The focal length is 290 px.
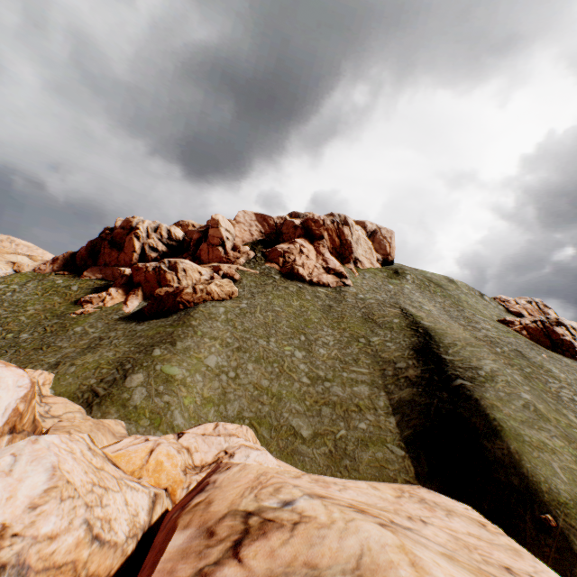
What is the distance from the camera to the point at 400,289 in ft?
173

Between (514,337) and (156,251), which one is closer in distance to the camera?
(514,337)

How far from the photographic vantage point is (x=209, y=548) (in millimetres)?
5426

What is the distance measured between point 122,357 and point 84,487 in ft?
67.2

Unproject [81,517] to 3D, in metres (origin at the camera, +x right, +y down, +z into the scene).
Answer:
(-4.44, 4.93, 6.20)

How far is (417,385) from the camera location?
971 inches

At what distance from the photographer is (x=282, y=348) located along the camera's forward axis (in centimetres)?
3056

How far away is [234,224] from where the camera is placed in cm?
5666

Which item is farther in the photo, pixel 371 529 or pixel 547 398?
pixel 547 398

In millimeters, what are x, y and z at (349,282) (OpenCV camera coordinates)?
(10481, -1009, 49688)

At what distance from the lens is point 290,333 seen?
110ft

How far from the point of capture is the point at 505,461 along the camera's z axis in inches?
607

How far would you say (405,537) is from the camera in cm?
523

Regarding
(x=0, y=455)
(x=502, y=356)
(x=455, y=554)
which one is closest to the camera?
(x=455, y=554)

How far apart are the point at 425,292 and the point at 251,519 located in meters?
56.2

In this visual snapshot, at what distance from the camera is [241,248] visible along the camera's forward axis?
52.4 metres

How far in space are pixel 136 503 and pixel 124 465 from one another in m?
3.84

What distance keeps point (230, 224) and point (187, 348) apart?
3315 cm

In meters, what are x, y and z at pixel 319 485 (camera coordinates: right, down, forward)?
(0.94, 5.94, 8.70)

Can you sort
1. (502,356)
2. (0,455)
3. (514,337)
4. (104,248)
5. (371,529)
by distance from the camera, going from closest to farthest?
(371,529) → (0,455) → (502,356) → (514,337) → (104,248)

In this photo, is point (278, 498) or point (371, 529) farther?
point (278, 498)

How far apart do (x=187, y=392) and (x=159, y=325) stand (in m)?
11.4

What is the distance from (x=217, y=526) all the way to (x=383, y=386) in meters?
23.0
